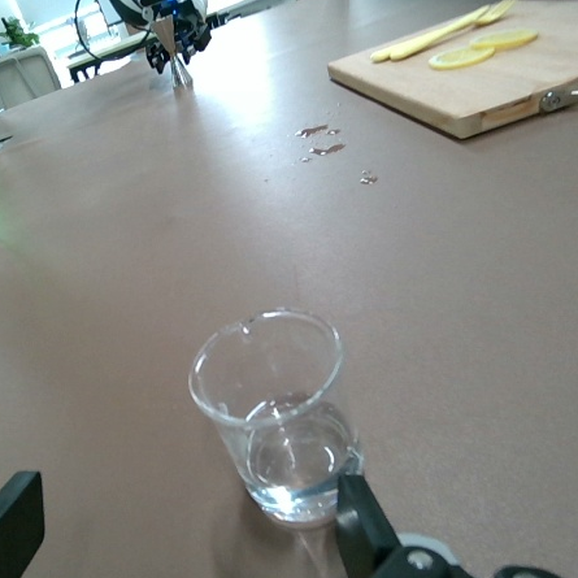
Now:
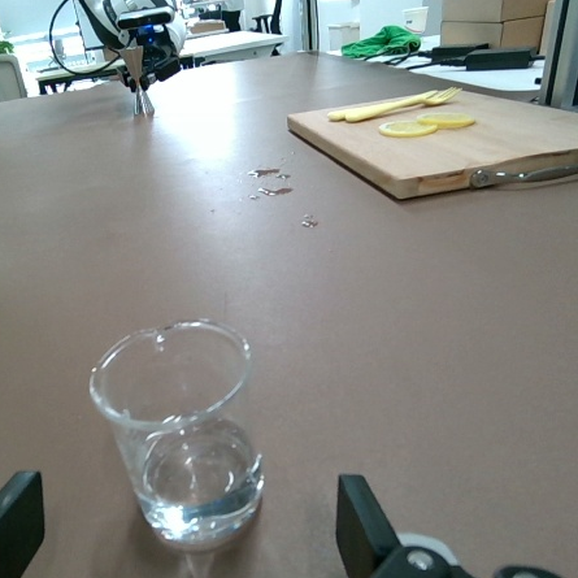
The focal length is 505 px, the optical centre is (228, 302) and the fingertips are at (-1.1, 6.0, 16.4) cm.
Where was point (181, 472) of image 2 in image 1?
[281, 454]
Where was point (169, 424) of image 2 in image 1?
[268, 416]
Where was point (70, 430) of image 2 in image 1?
[168, 421]
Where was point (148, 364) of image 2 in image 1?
[238, 357]
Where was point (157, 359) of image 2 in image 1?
[246, 351]
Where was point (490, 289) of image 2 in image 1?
[576, 226]
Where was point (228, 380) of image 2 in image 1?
[320, 365]
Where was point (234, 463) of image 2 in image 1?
[332, 440]
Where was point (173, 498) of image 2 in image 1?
[277, 480]
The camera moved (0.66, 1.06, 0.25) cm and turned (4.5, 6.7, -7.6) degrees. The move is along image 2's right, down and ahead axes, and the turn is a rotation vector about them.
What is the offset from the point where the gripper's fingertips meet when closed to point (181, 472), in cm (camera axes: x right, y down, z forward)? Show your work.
Match in image 1: (281, 454)
Lens distortion: small
Corrected for the turn = (281, 454) rotated by (-4.5, -6.7, 7.6) degrees = (199, 500)
Parallax in y = 500 - 472 = 28 px
Pixels from centre = 500 - 302 = 198 px
Depth = (focal length * move down - pixels from centre * move ahead) / parallax = (505 * 1.06 - 198 * 0.25) / 28 = (535.3 - 49.5) / 28 = 485.8 / 28 = 17.4 cm
Right of the camera = (x - centre x) * depth / focal length = (181 - 228) * 17.4 / 505 = -1.6 cm
Down from the camera = (y - centre y) * depth / focal length = (472 - 302) * 17.4 / 505 = 5.9 cm
Offset = (right, down, depth) - fingertips = (-1.6, 5.9, 17.4) - (-1.1, 6.0, 16.4) = (-0.5, -0.1, 1.0) cm
Between the fingers? maybe
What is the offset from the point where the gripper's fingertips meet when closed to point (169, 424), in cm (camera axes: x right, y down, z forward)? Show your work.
Match in image 1: (268, 416)
Lens distortion: small
Corrected for the turn = (268, 416) rotated by (-4.5, -6.7, 7.6) degrees = (191, 459)
Parallax in y = 459 - 424 = 35 px
Pixels from centre = 459 - 302 = 157 px
Depth = (focal length * move down - pixels from centre * move ahead) / parallax = (505 * 1.06 - 157 * 0.25) / 35 = (535.3 - 39.25) / 35 = 496.05 / 35 = 14.2 cm
Right of the camera = (x - centre x) * depth / focal length = (169 - 228) * 14.2 / 505 = -1.7 cm
Down from the camera = (y - centre y) * depth / focal length = (424 - 302) * 14.2 / 505 = 3.4 cm
Offset = (right, down, depth) - fingertips = (-1.7, 3.4, 14.2) - (-1.1, 6.0, 16.4) = (-0.6, -2.6, -2.2) cm
Between the fingers? no
